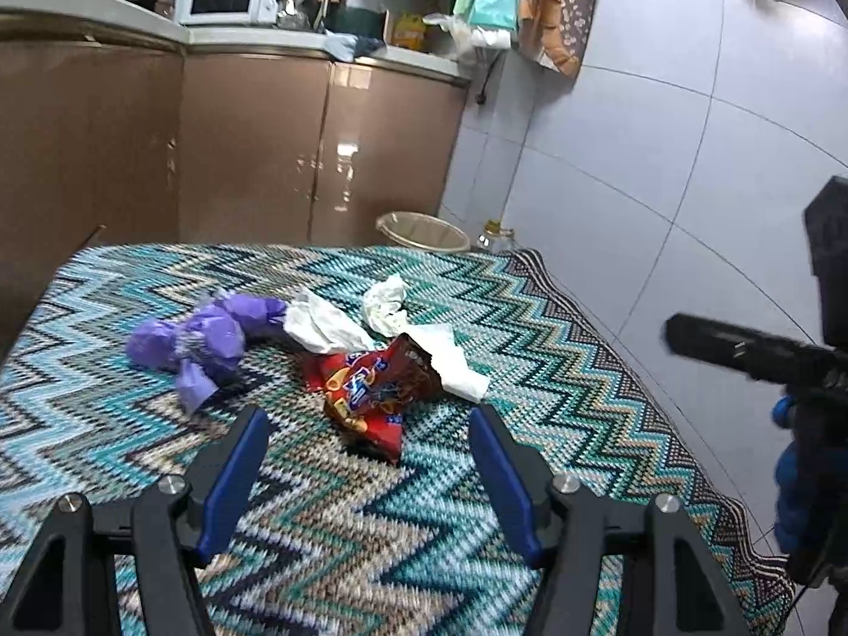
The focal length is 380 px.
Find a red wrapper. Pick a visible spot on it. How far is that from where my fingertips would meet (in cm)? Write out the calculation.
Where the fingertips would meet: pixel (369, 408), depth ~ 13.1 cm
Red wrapper: pixel (369, 388), depth ~ 20.5 cm
Ahead = object depth - fingertip depth = 20.5 - 13.1 = 7.4 cm
Right of the fingertips ~ 0.0 cm
Down from the fingertips ~ 0.8 cm
Total distance = sqrt(ahead**2 + right**2 + down**2) = sqrt(7.4**2 + 0.0**2 + 0.8**2) = 7.4 cm
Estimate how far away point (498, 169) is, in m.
1.070
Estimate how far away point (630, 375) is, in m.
0.326
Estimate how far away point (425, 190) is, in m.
1.252
